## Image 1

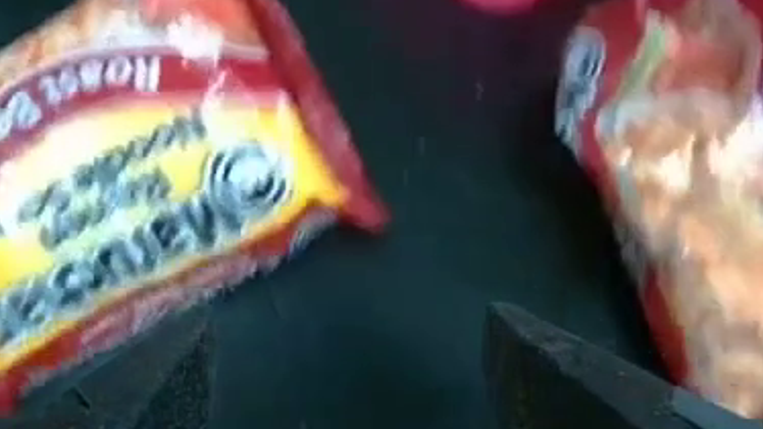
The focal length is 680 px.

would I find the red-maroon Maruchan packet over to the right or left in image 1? right
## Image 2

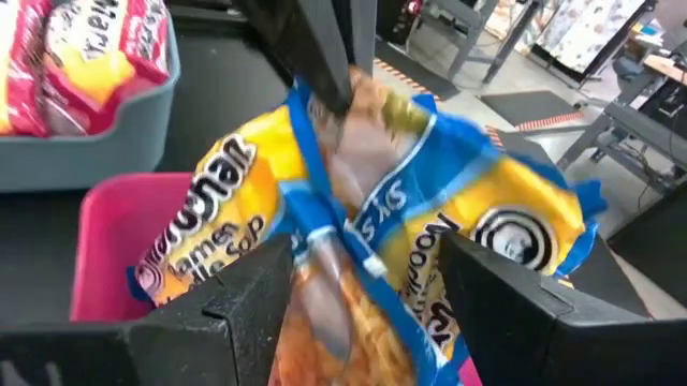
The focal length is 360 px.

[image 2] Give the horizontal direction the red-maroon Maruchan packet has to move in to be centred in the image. right
